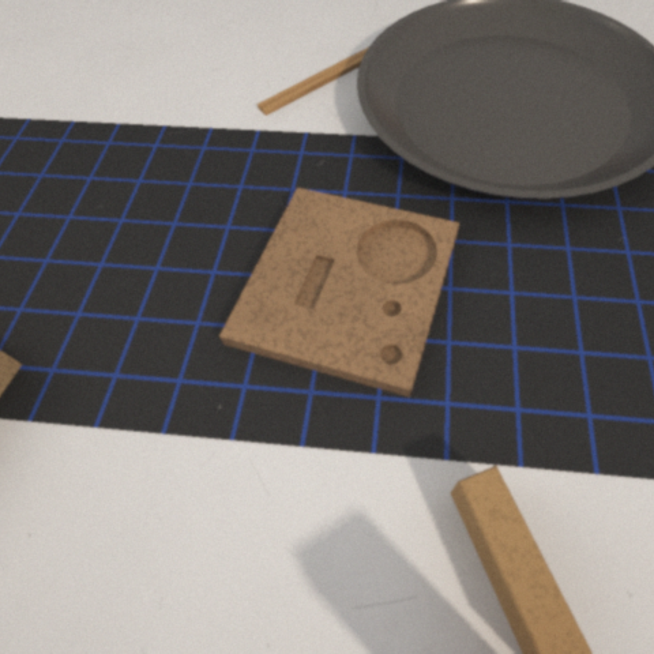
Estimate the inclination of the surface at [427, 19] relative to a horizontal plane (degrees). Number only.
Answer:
43
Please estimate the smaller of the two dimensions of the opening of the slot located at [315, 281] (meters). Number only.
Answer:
0.011
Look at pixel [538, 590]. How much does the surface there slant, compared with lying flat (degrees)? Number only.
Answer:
0
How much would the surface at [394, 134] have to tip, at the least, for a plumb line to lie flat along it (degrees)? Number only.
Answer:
54
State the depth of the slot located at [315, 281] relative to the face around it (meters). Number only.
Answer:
0.004
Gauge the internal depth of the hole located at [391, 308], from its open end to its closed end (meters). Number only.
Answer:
0.004
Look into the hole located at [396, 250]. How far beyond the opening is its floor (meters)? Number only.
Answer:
0.006
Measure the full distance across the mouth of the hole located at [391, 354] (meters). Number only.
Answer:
0.010
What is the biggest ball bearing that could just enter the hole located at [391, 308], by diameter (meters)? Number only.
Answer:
0.009
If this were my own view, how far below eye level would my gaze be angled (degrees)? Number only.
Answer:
60
